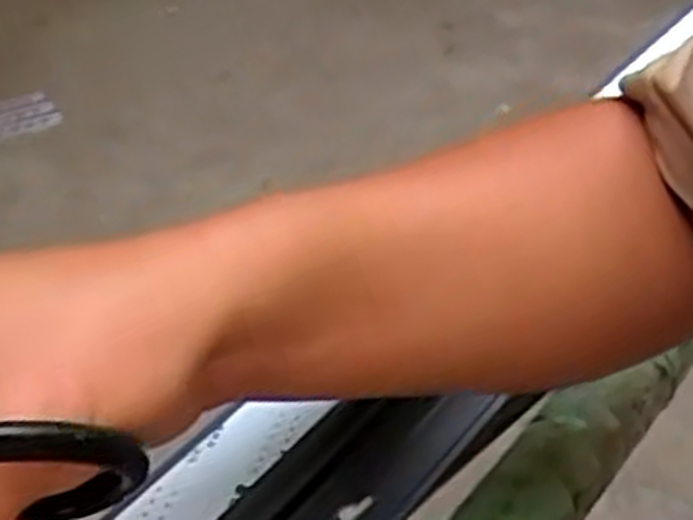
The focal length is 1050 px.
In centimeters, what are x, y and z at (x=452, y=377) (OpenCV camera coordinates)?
(3.8, 4.3, 38.1)

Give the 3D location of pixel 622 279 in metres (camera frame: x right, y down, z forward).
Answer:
(0.104, 0.007, 0.399)

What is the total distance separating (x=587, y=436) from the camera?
529mm

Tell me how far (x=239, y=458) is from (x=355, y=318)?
10.0 cm

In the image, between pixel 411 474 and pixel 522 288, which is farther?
pixel 411 474

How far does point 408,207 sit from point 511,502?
19.1cm

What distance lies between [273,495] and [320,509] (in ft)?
0.18

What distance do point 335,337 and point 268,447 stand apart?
0.309 ft

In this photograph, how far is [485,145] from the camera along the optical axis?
41.1 centimetres

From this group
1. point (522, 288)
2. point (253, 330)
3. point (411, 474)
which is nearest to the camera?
point (253, 330)

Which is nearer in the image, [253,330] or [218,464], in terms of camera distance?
[253,330]

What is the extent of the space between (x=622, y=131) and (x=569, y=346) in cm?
8.9

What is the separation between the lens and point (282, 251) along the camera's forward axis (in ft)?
1.07

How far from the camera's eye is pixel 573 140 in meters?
0.42

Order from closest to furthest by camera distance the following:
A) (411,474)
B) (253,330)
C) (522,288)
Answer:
(253,330) < (522,288) < (411,474)

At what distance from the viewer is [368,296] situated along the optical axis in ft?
1.13

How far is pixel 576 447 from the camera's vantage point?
1.718ft

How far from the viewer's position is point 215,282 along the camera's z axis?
30.8 centimetres

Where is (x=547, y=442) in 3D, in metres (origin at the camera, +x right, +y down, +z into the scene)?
(0.099, 0.091, 0.523)

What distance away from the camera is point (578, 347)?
40.6cm

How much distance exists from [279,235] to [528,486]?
0.760 feet

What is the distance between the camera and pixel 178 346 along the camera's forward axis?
0.29 metres
